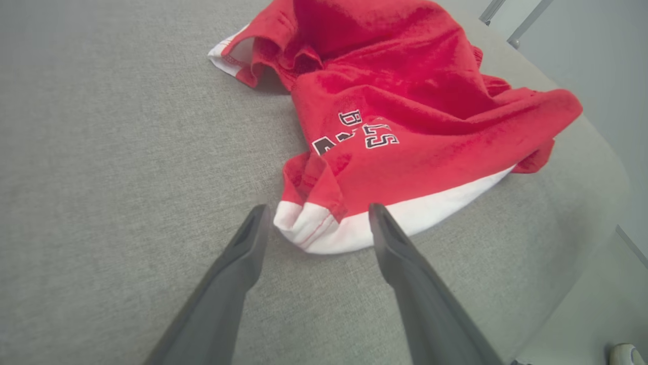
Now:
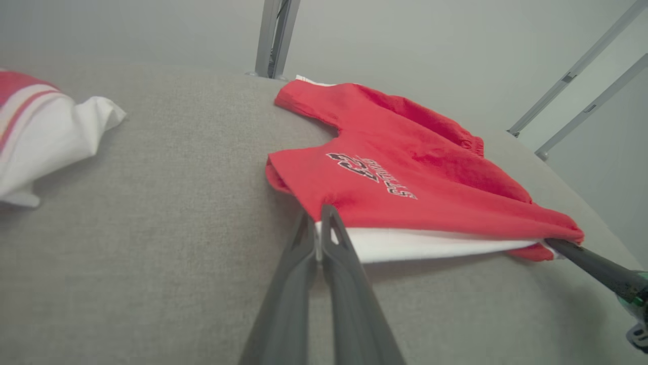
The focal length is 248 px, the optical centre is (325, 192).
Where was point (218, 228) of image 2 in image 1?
[101, 171]
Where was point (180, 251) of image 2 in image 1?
[52, 208]
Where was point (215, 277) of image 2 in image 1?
[105, 230]
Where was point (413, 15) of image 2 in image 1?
out of view
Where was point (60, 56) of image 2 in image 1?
out of view
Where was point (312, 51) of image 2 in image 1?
out of view
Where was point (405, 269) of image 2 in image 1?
hidden
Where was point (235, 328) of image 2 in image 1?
[140, 283]
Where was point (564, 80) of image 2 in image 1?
out of view
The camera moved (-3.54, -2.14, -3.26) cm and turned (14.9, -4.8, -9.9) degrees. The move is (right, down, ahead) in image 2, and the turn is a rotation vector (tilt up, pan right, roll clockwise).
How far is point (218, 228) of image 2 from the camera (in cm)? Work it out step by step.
Same point in image 1: (101, 171)
Lens distortion: too large to triangulate
Estimated depth ~ 17.3 cm
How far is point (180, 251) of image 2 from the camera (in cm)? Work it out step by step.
Same point in image 1: (52, 208)
Lens distortion: too large to triangulate
Estimated depth ~ 15.6 cm
